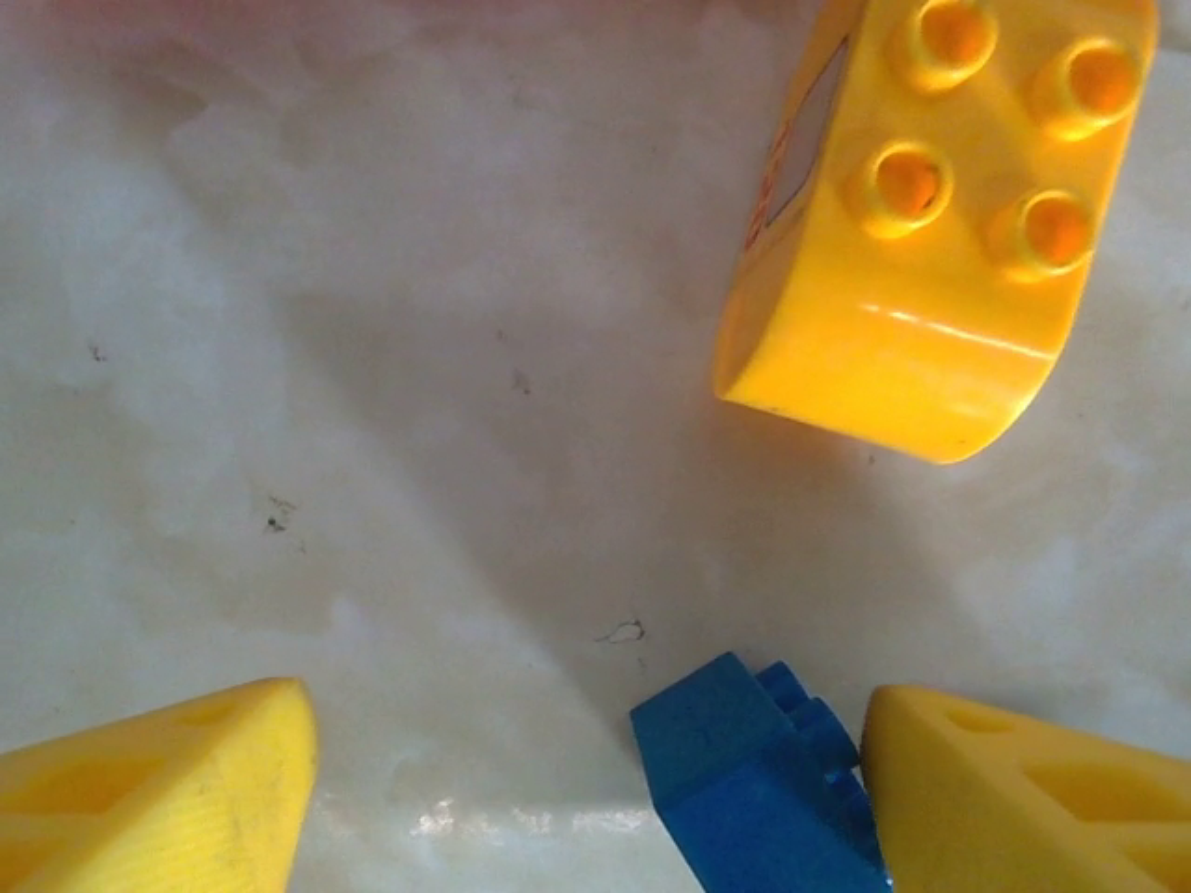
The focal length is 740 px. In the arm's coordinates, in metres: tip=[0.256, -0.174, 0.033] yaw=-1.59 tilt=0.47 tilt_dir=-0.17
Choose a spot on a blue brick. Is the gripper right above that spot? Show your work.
Blue brick: at (754, 784)
Where the gripper would land: (579, 671)
Offset right in the image ≈ 0.019 m
Offset up in the image ≈ -0.005 m
Image right, in the arm's axes = (cos(yaw), sin(yaw)) = (cos(-1.59), sin(-1.59)) = (-0.019, -1.000)
Image up, in the arm's axes = (-sin(yaw), cos(yaw)) = (1.000, -0.019)
Move = offset right · image right + offset up · image up = 0.019 · (-0.019, -1.000) + (-0.005) · (1.000, -0.019) = (-0.005, -0.019) m
Target = tip + move = (0.256, -0.174) + (-0.005, -0.019) = (0.251, -0.193) m
Length of the move = √((-0.005)² + (-0.019)²) = 0.01965 m
Lined up (within 0.02 m)? 0.01965 < 0.02, so yes
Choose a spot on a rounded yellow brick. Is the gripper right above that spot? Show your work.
Rounded yellow brick: at (931, 224)
Where the gripper would land: (579, 671)
Offset right in the image ≈ 0.035 m
Offset up in the image ≈ 0.059 m
Image right, in the arm's axes = (cos(yaw), sin(yaw)) = (cos(-1.59), sin(-1.59)) = (-0.019, -1.000)
Image up, in the arm's axes = (-sin(yaw), cos(yaw)) = (1.000, -0.019)
Move = offset right · image right + offset up · image up = 0.035 · (-0.019, -1.000) + 0.059 · (1.000, -0.019) = (0.058, -0.036) m
Target = tip + move = (0.256, -0.174) + (0.058, -0.036) = (0.314, -0.210) m
Length of the move = √(0.058² + (-0.036)²) = 0.068 m
Lined up (within 0.02 m)? 0.068 ≥ 0.02, so no
